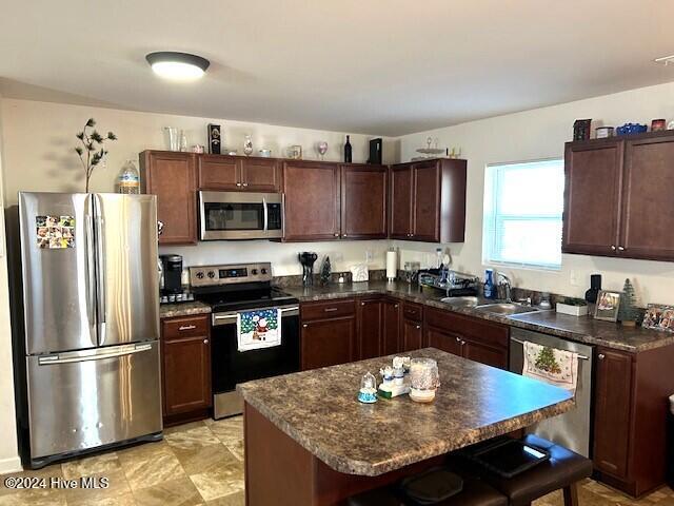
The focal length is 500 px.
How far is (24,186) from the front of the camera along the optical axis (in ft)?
12.3

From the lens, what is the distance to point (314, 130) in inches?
195

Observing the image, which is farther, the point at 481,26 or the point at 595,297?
the point at 595,297

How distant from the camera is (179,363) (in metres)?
3.79

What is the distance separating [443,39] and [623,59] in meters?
1.08

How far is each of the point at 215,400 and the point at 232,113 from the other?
7.67 ft

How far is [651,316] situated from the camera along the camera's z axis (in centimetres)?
317

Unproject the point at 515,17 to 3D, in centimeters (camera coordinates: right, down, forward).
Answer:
(75, -99, 211)

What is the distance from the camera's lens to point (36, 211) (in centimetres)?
308

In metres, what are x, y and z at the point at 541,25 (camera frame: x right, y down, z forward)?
(0.90, -1.00, 2.20)

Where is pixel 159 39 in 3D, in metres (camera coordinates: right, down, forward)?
(-0.84, -1.02, 2.37)

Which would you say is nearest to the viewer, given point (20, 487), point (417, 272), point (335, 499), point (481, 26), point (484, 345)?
point (335, 499)

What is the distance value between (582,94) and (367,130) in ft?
6.86

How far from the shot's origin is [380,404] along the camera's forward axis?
1.97 m

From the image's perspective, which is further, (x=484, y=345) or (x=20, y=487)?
(x=484, y=345)

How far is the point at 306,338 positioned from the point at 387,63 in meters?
2.45

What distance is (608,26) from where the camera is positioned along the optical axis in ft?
7.25

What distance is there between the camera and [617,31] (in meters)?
2.26

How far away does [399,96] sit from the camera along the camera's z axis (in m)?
3.54

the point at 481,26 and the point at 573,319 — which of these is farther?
the point at 573,319

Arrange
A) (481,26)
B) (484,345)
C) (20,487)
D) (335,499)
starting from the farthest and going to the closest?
(484,345) → (20,487) → (481,26) → (335,499)

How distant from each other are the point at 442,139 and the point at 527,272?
5.19 feet

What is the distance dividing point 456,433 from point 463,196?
3.24 metres
